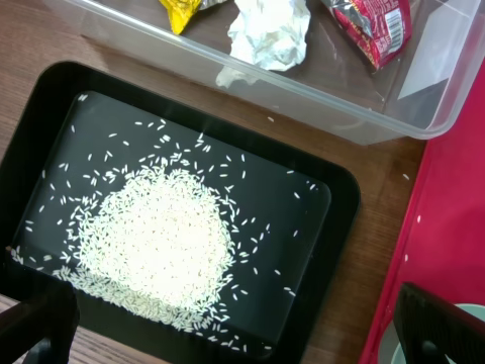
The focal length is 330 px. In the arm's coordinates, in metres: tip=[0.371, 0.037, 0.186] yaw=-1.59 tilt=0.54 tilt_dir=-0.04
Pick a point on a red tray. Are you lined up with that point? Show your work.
Red tray: pixel (481, 203)
Spot straight below the gripper: (233, 240)
Error right in the picture ≈ 0.223 m
Error up in the picture ≈ 0.034 m
Picture right, in the arm's axes = (cos(yaw), sin(yaw)) = (cos(-1.59), sin(-1.59)) = (-0.019, -1.000)
Picture up, in the arm's axes = (-sin(yaw), cos(yaw)) = (1.000, -0.019)
Move = error right × picture right + error up × picture up = 0.223 × (-0.019, -1.000) + 0.034 × (1.000, -0.019) = (0.030, -0.224) m
Target = tip + move = (0.371, 0.037) + (0.030, -0.224) = (0.401, -0.187) m
Distance to move = √(0.030² + (-0.224)²) = 0.226 m
Lined up (within 0.02 m)? 0.226 ≥ 0.02, so no
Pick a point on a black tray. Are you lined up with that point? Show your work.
Black tray: pixel (7, 222)
Spot straight below the gripper: (233, 240)
Error right in the picture ≈ -0.188 m
Error up in the picture ≈ 0.012 m
Picture right, in the arm's axes = (cos(yaw), sin(yaw)) = (cos(-1.59), sin(-1.59)) = (-0.019, -1.000)
Picture up, in the arm's axes = (-sin(yaw), cos(yaw)) = (1.000, -0.019)
Move = error right × picture right + error up × picture up = -0.188 × (-0.019, -1.000) + 0.012 × (1.000, -0.019) = (0.016, 0.188) m
Target = tip + move = (0.371, 0.037) + (0.016, 0.188) = (0.387, 0.225) m
Distance to move = √(0.016² + 0.188²) = 0.189 m
Lined up (within 0.02 m)? 0.189 ≥ 0.02, so no
